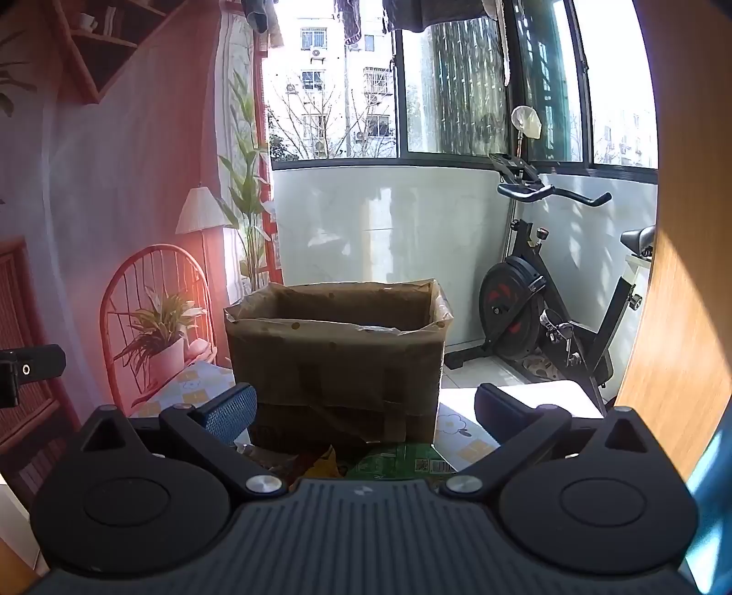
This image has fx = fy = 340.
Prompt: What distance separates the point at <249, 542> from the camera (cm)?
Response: 4.1cm

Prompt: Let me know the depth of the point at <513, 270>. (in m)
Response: 1.450m

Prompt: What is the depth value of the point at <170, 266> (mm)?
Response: 744mm

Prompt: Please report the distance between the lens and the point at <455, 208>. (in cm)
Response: 166.0cm

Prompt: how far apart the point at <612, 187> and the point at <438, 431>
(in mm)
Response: 1274mm

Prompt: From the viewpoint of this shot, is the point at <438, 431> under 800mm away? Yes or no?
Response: yes

